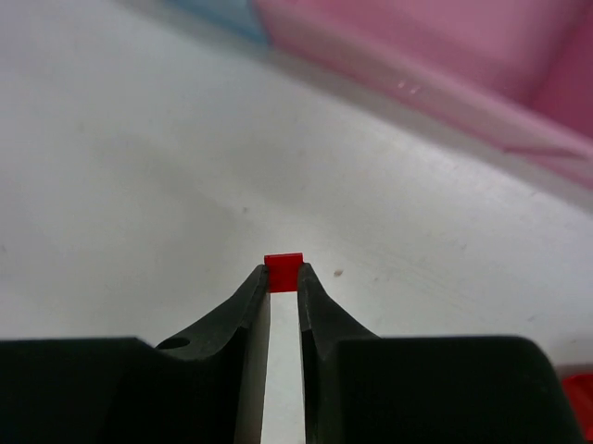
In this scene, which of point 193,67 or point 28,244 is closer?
point 193,67

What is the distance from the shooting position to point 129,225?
0.229 metres

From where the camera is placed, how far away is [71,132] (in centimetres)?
21.8

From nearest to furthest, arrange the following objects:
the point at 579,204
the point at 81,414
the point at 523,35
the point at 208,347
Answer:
the point at 81,414 → the point at 208,347 → the point at 523,35 → the point at 579,204

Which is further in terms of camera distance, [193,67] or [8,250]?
[8,250]

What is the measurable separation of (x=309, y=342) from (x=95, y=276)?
21.3 cm

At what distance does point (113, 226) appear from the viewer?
0.230 metres

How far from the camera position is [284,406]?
25.5 centimetres

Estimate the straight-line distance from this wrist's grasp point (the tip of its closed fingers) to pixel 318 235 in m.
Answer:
0.081

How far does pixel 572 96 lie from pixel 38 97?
28.6cm

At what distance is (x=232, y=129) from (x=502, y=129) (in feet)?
0.465

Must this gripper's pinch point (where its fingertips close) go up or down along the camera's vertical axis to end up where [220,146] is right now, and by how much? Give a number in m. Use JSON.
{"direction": "up", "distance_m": 0.066}

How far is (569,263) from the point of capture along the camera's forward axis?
226mm

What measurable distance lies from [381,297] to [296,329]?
0.059 metres

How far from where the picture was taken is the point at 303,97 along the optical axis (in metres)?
0.209

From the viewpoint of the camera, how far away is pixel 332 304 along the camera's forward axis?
99 mm

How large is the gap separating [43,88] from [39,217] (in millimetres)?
79

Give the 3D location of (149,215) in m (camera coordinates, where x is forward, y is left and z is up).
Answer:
(0.228, 0.093, 0.005)

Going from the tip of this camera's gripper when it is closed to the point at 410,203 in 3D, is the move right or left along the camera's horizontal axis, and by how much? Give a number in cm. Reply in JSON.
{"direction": "right", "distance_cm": 7.3}

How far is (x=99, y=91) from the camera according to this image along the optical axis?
21.2 centimetres

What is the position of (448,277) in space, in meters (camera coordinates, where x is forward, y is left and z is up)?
(0.230, -0.095, -0.033)

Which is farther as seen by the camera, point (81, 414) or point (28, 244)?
point (28, 244)

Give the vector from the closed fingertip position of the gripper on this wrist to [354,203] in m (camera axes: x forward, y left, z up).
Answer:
(0.073, -0.039, 0.032)

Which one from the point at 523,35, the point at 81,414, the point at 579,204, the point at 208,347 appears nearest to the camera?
the point at 81,414

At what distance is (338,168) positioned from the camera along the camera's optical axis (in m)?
0.218

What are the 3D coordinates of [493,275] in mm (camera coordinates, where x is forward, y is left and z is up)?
(229, -123, -32)
